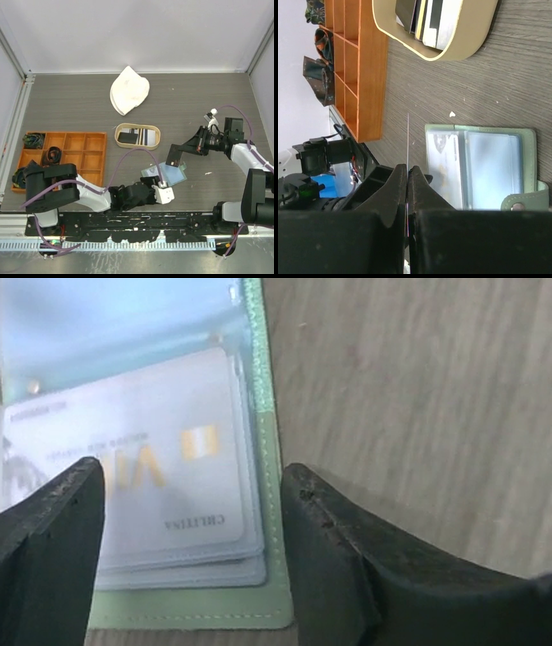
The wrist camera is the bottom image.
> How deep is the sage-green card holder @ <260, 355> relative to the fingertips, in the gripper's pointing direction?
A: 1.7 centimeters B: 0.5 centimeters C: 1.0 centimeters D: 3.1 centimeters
D
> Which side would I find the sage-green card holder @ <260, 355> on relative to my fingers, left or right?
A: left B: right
B
